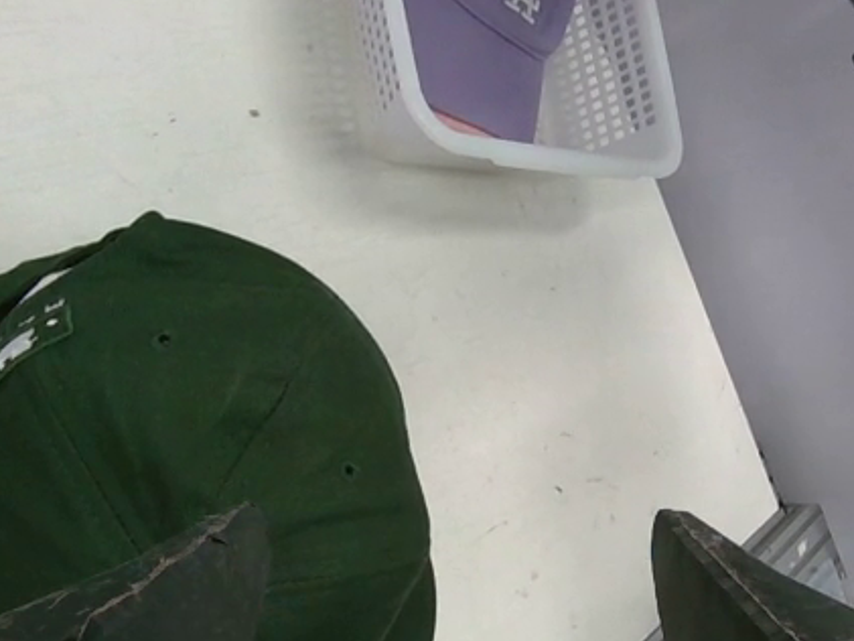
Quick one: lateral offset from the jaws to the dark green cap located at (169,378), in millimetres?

Left 86 mm.

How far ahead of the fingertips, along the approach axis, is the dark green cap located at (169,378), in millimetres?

~75 mm.

